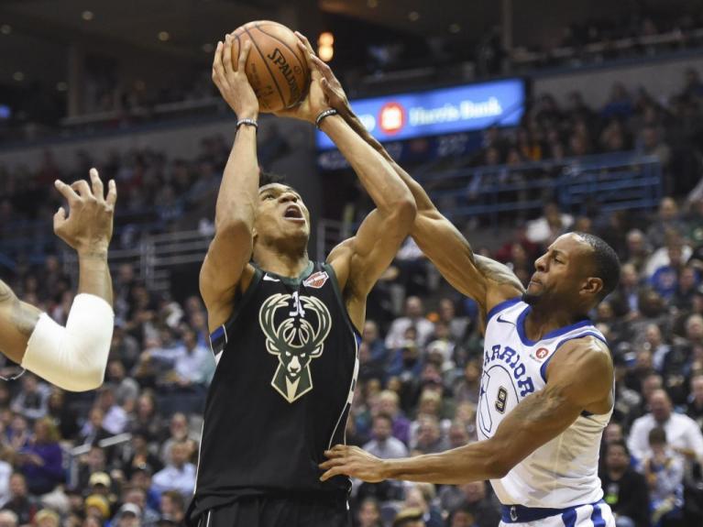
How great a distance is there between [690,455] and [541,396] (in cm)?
505

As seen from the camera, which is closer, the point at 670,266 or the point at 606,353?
the point at 606,353

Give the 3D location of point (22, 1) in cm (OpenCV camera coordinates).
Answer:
(-724, -577, 2691)

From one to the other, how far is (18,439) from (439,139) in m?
9.28

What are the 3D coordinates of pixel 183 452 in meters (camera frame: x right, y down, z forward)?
(-1.68, 1.89, 12.24)

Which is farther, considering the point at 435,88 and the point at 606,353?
the point at 435,88

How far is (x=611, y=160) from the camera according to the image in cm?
1698

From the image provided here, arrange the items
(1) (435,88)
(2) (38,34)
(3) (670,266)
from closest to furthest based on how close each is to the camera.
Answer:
(3) (670,266)
(1) (435,88)
(2) (38,34)

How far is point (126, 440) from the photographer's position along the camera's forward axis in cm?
1391

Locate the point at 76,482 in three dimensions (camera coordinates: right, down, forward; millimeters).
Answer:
(-3068, 2444, 13650)

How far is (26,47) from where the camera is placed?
1190 inches

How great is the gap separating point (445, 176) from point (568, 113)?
2.47 metres

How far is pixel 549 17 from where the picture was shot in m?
26.3

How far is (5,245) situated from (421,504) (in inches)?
577

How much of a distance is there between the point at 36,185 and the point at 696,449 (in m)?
17.6

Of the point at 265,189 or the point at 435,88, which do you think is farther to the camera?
the point at 435,88

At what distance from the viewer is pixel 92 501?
11892 millimetres

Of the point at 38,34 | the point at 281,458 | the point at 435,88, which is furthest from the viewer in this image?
the point at 38,34

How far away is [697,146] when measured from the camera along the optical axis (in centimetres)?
1667

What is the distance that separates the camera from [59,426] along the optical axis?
1494 centimetres

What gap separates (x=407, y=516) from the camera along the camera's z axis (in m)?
9.58

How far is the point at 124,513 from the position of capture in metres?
11.1

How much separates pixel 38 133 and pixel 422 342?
16447mm
